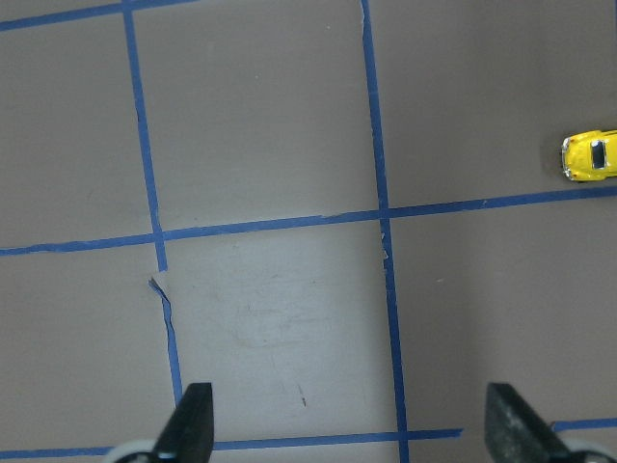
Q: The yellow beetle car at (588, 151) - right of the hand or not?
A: yep
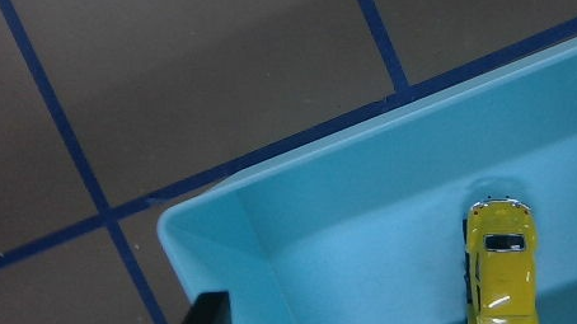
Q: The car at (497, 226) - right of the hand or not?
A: yep
